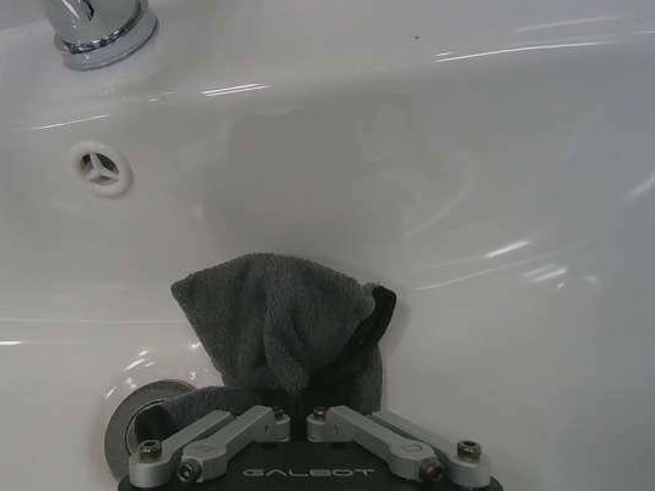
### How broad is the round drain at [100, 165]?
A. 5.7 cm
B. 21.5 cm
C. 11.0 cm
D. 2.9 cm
D.

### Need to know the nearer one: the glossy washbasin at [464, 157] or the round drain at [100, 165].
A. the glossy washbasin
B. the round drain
A.

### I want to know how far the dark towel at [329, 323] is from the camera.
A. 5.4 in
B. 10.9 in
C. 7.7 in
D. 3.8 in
C.

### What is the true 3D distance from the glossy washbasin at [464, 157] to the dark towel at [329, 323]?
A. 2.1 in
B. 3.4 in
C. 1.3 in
B.

